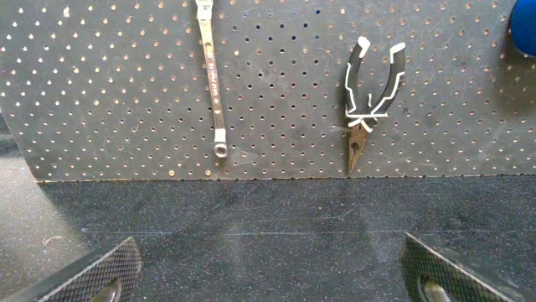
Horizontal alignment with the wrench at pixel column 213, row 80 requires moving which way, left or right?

Left

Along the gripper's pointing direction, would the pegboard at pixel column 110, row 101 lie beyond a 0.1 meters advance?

Yes

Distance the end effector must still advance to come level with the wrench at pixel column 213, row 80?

0.238 meters

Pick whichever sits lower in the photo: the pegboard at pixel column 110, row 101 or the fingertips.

The fingertips

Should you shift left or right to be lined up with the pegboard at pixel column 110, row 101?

Left

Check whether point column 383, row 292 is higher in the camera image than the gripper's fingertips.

No

